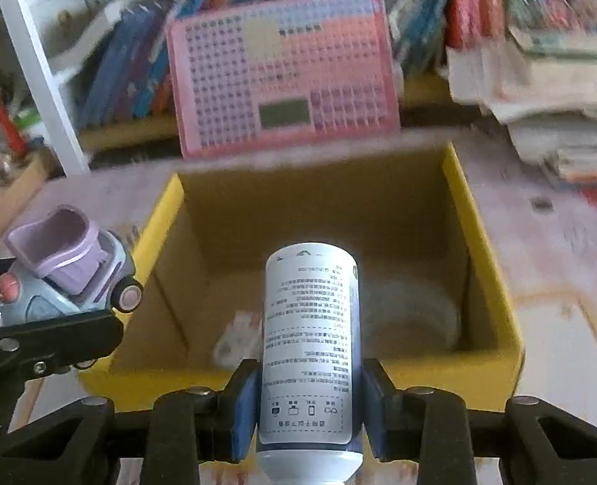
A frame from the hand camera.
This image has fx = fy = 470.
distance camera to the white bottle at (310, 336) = 13.1 cm
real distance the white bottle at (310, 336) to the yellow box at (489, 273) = 16.3 cm
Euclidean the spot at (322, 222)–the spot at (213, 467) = 22.5 cm
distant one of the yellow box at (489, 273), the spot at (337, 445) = the yellow box at (489, 273)
